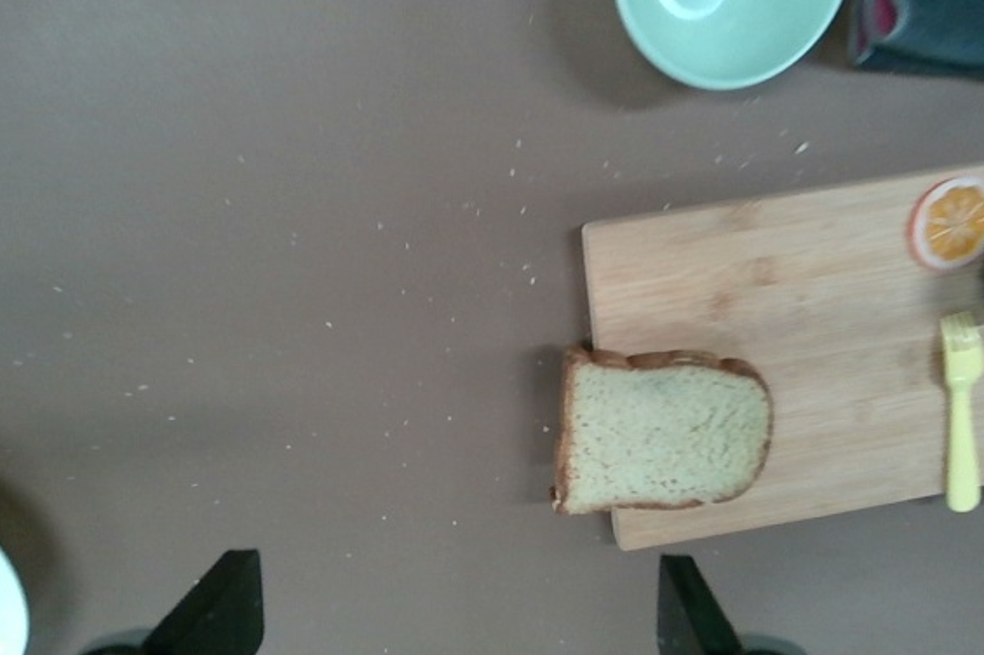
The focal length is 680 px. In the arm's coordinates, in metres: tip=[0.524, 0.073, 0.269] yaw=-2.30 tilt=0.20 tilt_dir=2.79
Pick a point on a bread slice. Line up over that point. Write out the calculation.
Bread slice: pixel (664, 427)
Going straight down, the gripper lands at: (455, 288)
Gap right in the image: about 0.133 m
Gap up in the image: about -0.089 m
Image right, in the arm's axes = (cos(yaw), sin(yaw)) = (cos(-2.30), sin(-2.30)) = (-0.666, -0.746)
Image up, in the arm's axes = (-sin(yaw), cos(yaw)) = (0.746, -0.666)
Move = gap right * image right + gap up * image up = 0.133 * (-0.666, -0.746) + (-0.089) * (0.746, -0.666) = (-0.155, -0.040) m
Target = tip + move = (0.524, 0.073) + (-0.155, -0.040) = (0.369, 0.033) m
Length of the move = sqrt((-0.155)^2 + (-0.040)^2) = 0.160 m
Lined up before moving (within 0.02 m)? 0.160 >= 0.02, so no
